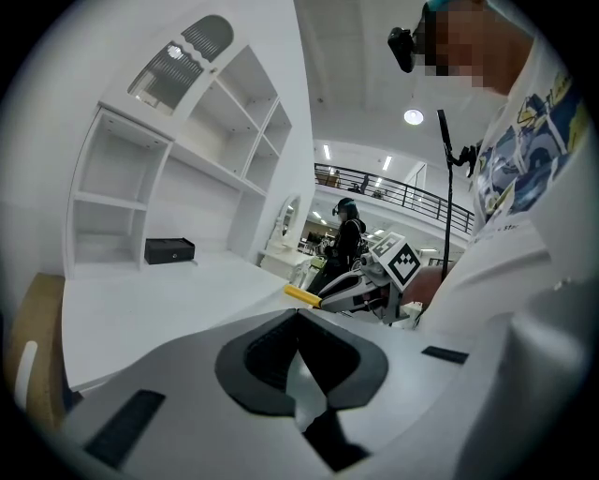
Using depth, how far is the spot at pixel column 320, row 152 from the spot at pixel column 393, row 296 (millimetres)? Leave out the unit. 5826
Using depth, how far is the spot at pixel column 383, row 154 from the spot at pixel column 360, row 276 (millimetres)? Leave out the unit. 5853
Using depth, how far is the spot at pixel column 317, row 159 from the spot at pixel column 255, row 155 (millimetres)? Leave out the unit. 4752
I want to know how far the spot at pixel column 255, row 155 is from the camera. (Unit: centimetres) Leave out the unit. 96.8
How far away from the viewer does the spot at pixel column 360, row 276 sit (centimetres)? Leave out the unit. 25.6
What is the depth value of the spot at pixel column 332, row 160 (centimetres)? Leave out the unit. 480.8
